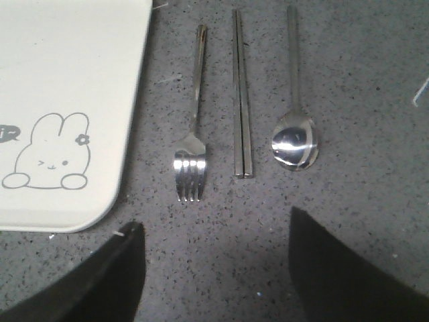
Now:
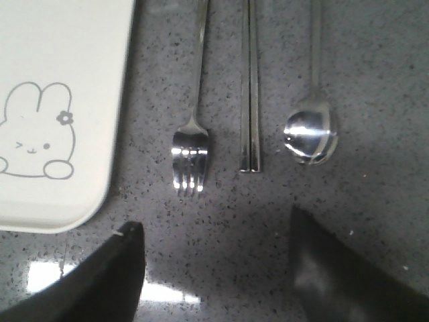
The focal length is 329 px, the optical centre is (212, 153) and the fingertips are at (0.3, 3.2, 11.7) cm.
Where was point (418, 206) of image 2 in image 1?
[399, 200]
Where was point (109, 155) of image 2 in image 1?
[119, 167]
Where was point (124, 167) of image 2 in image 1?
[132, 178]
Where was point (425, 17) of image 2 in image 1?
[385, 51]
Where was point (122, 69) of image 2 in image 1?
[133, 96]
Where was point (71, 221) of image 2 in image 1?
[82, 223]
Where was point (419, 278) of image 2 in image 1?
[410, 264]
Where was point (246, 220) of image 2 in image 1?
[242, 218]
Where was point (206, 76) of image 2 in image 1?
[204, 103]
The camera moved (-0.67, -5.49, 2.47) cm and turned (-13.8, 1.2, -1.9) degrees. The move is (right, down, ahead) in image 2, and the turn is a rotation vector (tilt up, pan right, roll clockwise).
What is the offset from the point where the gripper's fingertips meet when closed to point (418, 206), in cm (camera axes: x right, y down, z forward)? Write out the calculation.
In image 1: (399, 200)
Lens distortion: small
Corrected for the turn = (399, 200) rotated by (13.8, -1.2, 1.9) degrees = (388, 126)
Disparity in y = 126 - 206 = -80 px
Pixels from centre = 126 - 153 = -27 px
Depth = (focal length * move down - pixels from centre * move ahead) / disparity = (329 * (-5.49) - (-27) * 2.47) / (-80) = (-1806.21 - (-66.69)) / (-80) = -1739.52 / (-80) = 21.7 cm
Right of the camera = (x - centre x) * depth / focal length = (418 - 212) * 21.7 / 329 = 13.6 cm
Down from the camera = (y - centre y) * depth / focal length = (206 - 153) * 21.7 / 329 = 3.5 cm
From the fingertips = (right, down, depth) - fingertips = (13.6, 3.5, 21.7) - (0.3, 3.2, 11.7) = (13.3, 0.3, 10.0) cm
Would closing now pinch that exact spot? no
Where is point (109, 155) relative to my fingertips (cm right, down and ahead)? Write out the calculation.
In image 1: (119, 167)
Lens distortion: small
Corrected for the turn = (119, 167) rotated by (13.8, -1.2, 1.9) degrees = (110, 83)
Disparity in y = 83 - 155 = -72 px
Pixels from centre = 83 - 153 = -70 px
Depth = (focal length * move down - pixels from centre * move ahead) / disparity = (329 * (-5.49) - (-70) * 2.47) / (-72) = (-1806.21 - (-172.9)) / (-72) = -1633.31 / (-72) = 22.7 cm
Right of the camera = (x - centre x) * depth / focal length = (109 - 212) * 22.7 / 329 = -7.1 cm
Down from the camera = (y - centre y) * depth / focal length = (155 - 153) * 22.7 / 329 = 0.1 cm
From the fingertips = (right, down, depth) - fingertips = (-7.1, 0.1, 22.7) - (0.3, 3.2, 11.7) = (-7.4, -3.1, 11.0) cm
Would closing now pinch that exact spot? no
